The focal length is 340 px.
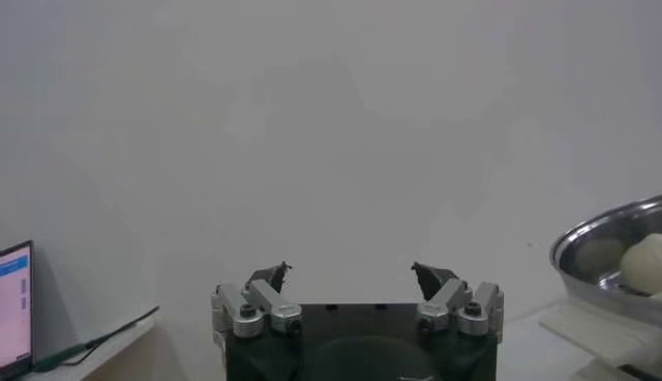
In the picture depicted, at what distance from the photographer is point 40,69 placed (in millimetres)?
650

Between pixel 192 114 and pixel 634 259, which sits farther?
pixel 192 114

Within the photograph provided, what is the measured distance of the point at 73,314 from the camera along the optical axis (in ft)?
2.337

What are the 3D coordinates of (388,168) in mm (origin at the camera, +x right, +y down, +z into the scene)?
(107, -46, 657)

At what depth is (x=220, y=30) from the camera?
0.629 meters

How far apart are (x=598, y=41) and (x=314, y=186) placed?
1.921ft

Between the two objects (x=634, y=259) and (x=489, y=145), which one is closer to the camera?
(x=634, y=259)

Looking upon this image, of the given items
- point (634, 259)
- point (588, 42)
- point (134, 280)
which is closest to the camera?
point (634, 259)

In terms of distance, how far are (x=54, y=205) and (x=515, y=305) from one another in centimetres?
95.8

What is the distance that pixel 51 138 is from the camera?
66.7 cm

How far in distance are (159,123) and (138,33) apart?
0.556 ft

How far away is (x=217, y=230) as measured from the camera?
0.681 m

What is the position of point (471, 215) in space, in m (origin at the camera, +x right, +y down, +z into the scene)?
(0.272, 0.047, 0.667)

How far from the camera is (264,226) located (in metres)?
0.678

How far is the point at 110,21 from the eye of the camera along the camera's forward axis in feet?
2.074

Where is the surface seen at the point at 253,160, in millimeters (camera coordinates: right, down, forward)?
(-153, -60, 661)

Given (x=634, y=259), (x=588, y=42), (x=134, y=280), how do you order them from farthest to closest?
(x=134, y=280) > (x=588, y=42) > (x=634, y=259)

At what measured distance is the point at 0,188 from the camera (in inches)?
26.83

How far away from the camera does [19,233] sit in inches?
27.41

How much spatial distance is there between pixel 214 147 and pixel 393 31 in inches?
15.78

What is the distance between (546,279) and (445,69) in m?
0.457

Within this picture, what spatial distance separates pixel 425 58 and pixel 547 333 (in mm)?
541

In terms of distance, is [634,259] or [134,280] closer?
[634,259]
